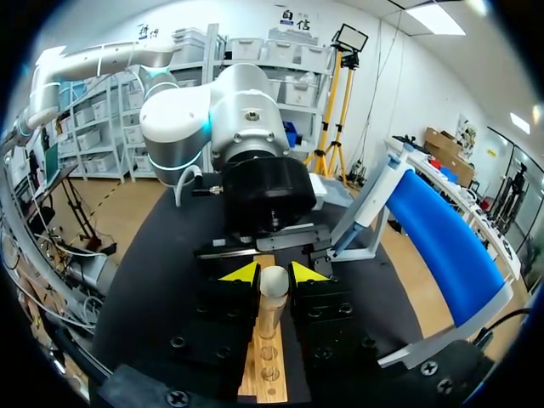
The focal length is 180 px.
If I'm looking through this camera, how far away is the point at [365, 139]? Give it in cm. Approx. 226.8 centimetres.
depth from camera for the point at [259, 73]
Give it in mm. Approx. 233 millimetres.
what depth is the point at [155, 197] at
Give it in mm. Approx. 1673 millimetres.
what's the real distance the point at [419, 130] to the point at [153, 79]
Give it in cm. Approx. 343.8 centimetres.
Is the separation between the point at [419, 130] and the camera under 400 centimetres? Yes.
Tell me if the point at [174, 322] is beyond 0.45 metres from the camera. No.
